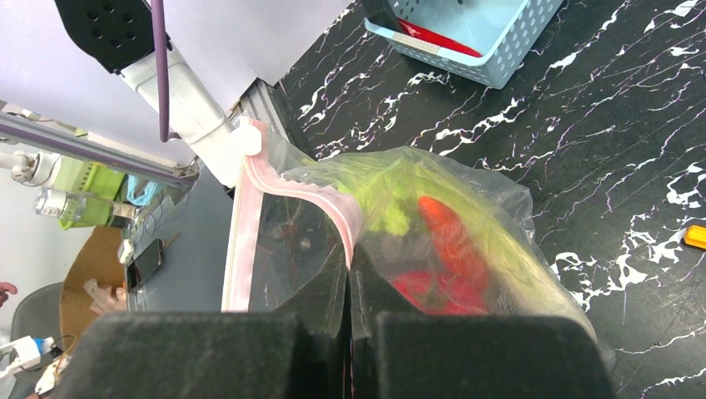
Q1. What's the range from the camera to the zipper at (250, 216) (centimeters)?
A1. 19.0 cm

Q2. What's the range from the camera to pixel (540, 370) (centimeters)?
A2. 3.1 cm

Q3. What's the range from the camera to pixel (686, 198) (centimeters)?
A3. 32.8 cm

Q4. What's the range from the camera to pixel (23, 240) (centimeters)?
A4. 117.3 cm

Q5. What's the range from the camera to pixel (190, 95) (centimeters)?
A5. 37.8 cm

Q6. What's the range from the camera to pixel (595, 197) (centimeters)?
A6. 36.9 cm

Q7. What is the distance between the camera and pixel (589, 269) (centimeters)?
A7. 35.7 cm

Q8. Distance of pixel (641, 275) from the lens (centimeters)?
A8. 33.3 cm

